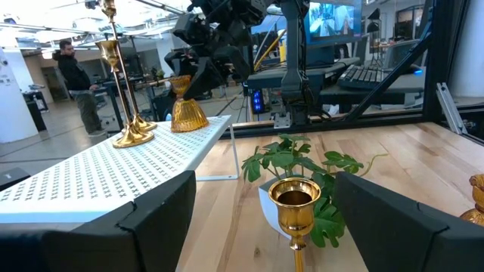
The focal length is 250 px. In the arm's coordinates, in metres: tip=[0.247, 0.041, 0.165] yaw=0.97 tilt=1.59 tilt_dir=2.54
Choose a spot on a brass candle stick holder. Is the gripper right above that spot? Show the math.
Brass candle stick holder: at (295, 193)
Going straight down, the gripper lands: below the picture
Gap right in the picture ≈ 0.018 m
Gap up in the picture ≈ 0.045 m
Picture right, in the arm's axes = (cos(yaw), sin(yaw)) = (cos(0.97), sin(0.97)) = (0.565, 0.825)
Picture up, in the arm's axes = (-sin(yaw), cos(yaw)) = (-0.825, 0.565)
Move = gap right · picture right + gap up · picture up = 0.018 · (0.565, 0.825) + 0.045 · (-0.825, 0.565) = (-0.027, 0.040) m
Goal = tip + move = (0.247, 0.041) + (-0.027, 0.040) = (0.220, 0.081) m
Length of the move = √((-0.027)² + 0.040²) = 0.048 m
Lined up (within 0.02 m)? 0.048 ≥ 0.02, so no
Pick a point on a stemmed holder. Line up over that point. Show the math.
Stemmed holder: at (144, 125)
Going straight down, the gripper lands: below the picture
Gap right in the picture ≈ -0.210 m
Gap up in the picture ≈ 0.344 m
Picture right, in the arm's axes = (cos(yaw), sin(yaw)) = (cos(0.97), sin(0.97)) = (0.565, 0.825)
Picture up, in the arm's axes = (-sin(yaw), cos(yaw)) = (-0.825, 0.565)
Move = gap right · picture right + gap up · picture up = -0.210 · (0.565, 0.825) + 0.344 · (-0.825, 0.565) = (-0.402, 0.021) m
Goal = tip + move = (0.247, 0.041) + (-0.402, 0.021) = (-0.155, 0.062) m
Length of the move = √((-0.402)² + 0.021²) = 0.403 m
Lined up to begin with (within 0.02 m)? 0.403 ≥ 0.02, so no
